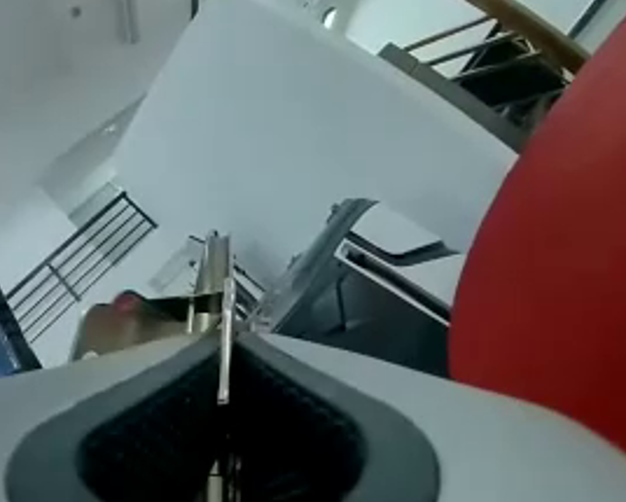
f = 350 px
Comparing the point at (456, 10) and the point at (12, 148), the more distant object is the point at (12, 148).
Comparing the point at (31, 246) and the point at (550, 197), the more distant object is the point at (31, 246).
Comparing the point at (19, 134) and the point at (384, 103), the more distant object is the point at (19, 134).
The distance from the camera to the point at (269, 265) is 2.97 m.
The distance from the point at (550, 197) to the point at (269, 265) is 2.42 m.
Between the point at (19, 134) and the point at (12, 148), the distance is 0.30 m.
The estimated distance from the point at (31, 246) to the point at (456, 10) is 6.49 m.
